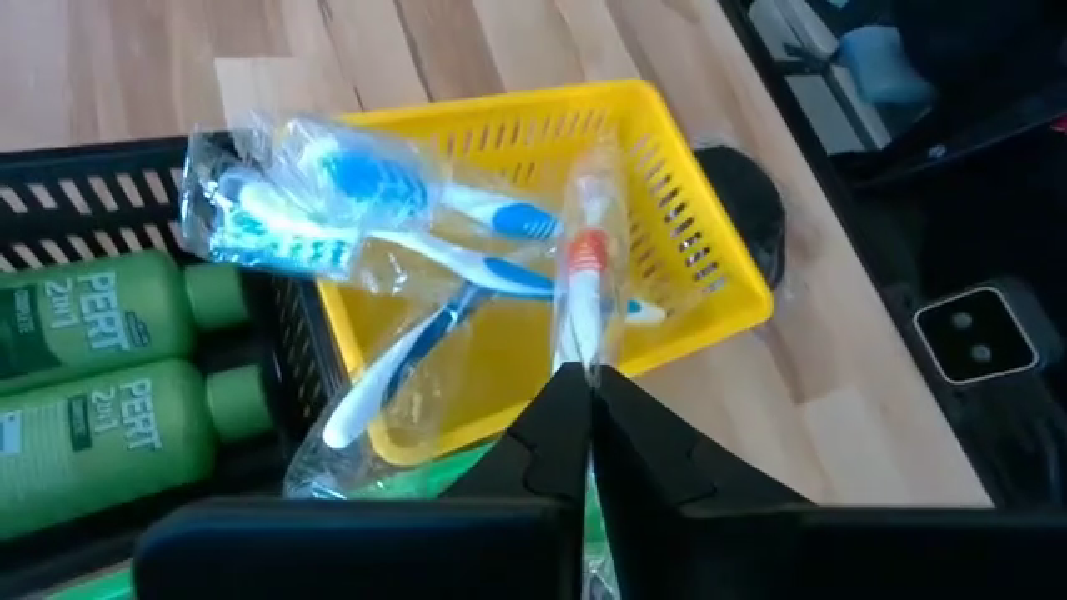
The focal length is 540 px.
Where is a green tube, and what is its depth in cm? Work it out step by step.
Location: (102, 315)
Opposite edges: (103, 259), (126, 365)
Span in pixels = √((126 - 103)² + (365 - 259)²) = 108 px
Real span ≈ 3.5 cm
Depth = focal length × real span / span in pixels = 540 × 3.5 / 108 = 17.5 cm
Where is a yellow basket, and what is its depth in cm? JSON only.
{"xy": [520, 134], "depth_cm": 21.6}
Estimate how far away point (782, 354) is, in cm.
27.3
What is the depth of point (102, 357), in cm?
16.1
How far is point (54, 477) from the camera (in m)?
0.14
